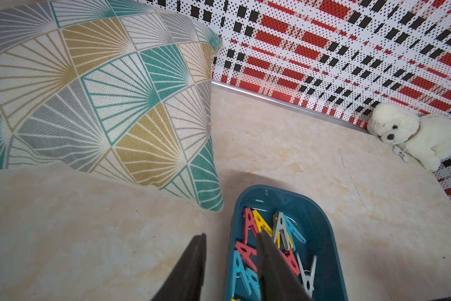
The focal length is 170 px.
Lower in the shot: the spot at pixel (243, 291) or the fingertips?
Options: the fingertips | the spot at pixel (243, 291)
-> the spot at pixel (243, 291)
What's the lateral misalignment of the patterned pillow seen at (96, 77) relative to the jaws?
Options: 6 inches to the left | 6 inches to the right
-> 6 inches to the left
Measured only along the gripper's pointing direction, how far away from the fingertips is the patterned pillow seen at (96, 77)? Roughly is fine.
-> 5 inches
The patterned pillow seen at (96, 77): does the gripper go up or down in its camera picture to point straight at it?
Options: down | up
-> up
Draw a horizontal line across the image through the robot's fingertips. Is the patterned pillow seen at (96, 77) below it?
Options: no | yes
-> no
